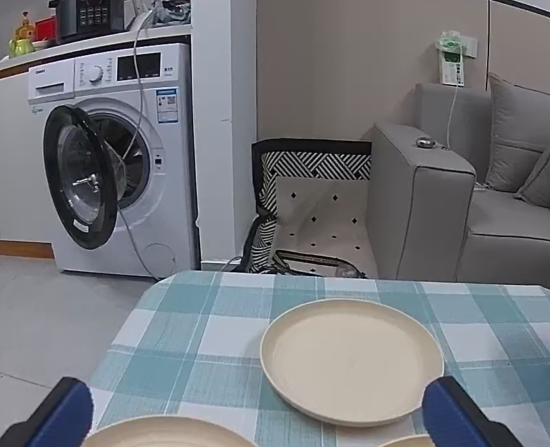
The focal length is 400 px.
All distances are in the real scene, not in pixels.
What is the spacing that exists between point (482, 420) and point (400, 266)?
1.06m

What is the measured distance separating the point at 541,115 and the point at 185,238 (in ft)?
4.78

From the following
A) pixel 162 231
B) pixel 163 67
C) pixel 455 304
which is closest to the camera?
pixel 455 304

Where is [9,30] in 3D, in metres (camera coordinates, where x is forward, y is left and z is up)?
(1.657, 1.464, 1.143)

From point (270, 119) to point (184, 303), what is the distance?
1362mm

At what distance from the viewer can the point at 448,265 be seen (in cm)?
107.2

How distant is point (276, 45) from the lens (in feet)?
5.28

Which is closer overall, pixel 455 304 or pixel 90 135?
pixel 455 304

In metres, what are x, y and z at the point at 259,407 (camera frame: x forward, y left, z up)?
(0.350, 0.014, -0.176)

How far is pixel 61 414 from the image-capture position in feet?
0.26

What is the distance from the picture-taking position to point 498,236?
39.89 inches

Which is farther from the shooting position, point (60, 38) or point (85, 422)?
point (60, 38)

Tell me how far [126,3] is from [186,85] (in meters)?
0.59

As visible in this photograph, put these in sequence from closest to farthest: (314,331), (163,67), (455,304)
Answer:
1. (314,331)
2. (455,304)
3. (163,67)

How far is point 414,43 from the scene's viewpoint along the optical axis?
60.09 inches

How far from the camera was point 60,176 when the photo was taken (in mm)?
1248

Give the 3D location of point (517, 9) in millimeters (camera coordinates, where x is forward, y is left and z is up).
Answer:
(1382, -1128, 1029)

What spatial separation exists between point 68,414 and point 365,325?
422 millimetres

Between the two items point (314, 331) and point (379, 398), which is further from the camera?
point (314, 331)

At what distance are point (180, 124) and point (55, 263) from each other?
2.915 ft

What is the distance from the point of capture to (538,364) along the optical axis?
389mm

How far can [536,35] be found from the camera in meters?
1.41

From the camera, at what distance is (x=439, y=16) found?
1.46 m
